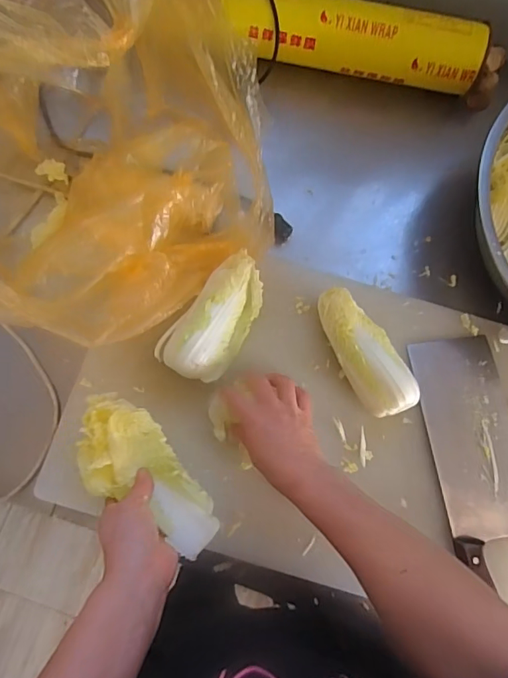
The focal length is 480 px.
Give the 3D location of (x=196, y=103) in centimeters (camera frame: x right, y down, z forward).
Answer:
(-6.4, -26.1, 53.1)

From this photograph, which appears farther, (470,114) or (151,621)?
(470,114)

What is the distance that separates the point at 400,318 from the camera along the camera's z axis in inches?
23.01

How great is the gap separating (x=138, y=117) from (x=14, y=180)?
0.662ft

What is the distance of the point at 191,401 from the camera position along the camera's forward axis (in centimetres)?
55.0

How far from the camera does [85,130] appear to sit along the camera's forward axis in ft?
2.059

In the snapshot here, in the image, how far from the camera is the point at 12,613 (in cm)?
118.3

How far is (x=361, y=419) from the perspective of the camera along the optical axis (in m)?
0.558

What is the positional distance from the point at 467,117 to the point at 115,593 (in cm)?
74.7

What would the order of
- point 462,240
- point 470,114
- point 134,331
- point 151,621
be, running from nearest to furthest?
point 151,621, point 134,331, point 462,240, point 470,114

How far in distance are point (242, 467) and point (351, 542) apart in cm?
17.4

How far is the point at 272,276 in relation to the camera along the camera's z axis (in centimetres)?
58.4

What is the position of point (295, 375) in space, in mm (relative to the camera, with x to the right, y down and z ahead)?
(50, 43, 573)

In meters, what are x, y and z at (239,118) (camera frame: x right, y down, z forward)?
(-0.015, -0.219, 0.475)

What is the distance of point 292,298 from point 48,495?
0.356 meters

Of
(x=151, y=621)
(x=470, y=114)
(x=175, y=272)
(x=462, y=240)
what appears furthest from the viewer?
(x=470, y=114)

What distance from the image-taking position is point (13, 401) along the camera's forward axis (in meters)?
0.635

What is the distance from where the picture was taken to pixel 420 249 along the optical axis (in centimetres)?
63.1

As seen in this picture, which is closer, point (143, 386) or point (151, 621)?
point (151, 621)

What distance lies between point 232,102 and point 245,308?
21.1 centimetres

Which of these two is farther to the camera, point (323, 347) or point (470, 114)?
point (470, 114)

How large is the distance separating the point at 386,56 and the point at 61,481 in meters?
0.654

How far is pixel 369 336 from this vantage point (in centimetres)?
52.9
